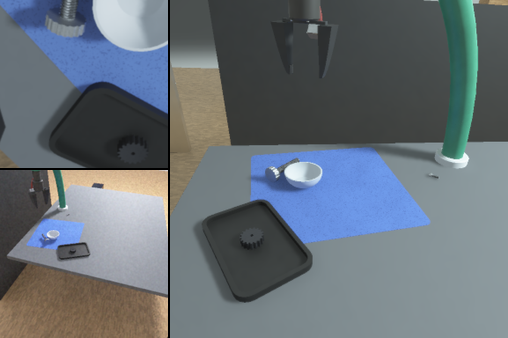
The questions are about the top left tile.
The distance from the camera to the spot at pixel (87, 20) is 33.7 centimetres.
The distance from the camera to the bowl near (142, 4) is 31.6 centimetres.
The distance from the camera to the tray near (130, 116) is 40.5 centimetres.
